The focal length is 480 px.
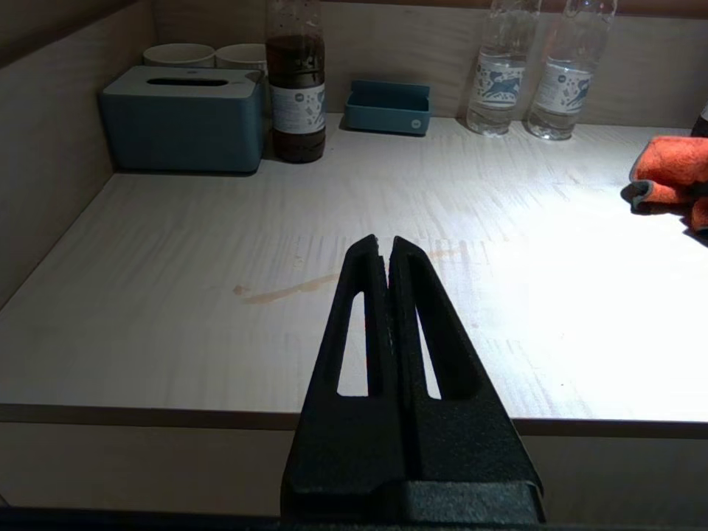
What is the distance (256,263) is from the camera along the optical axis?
1.396 ft

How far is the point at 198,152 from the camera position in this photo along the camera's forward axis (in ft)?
1.713

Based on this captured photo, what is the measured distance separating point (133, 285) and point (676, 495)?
1.529ft

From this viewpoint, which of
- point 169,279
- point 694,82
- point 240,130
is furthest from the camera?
point 694,82

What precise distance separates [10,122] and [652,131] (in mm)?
806

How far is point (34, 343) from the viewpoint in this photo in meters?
0.341

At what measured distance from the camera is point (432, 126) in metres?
0.695

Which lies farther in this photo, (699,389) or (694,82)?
(694,82)

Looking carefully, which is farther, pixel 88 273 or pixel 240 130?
pixel 240 130

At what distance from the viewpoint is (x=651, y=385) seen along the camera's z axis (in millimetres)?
343

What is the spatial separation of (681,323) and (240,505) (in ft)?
1.264

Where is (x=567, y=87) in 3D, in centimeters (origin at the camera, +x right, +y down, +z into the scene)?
(28.0, -23.4, 64.1)

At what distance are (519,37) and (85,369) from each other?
1.982 ft

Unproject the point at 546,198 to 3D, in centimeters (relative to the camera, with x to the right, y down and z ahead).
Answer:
(21.5, -7.5, 54.8)

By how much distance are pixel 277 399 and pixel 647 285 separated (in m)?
0.338

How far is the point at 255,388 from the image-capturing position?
32.3 cm

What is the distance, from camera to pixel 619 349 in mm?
369

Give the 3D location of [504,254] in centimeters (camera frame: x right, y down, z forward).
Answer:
(14.1, -1.0, 45.6)

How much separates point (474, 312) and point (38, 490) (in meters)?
0.371

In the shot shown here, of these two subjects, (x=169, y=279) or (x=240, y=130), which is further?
(x=240, y=130)

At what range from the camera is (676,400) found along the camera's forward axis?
13.14 inches

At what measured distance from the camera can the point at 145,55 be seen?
22.48 inches

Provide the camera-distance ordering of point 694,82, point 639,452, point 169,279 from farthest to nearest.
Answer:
1. point 694,82
2. point 169,279
3. point 639,452
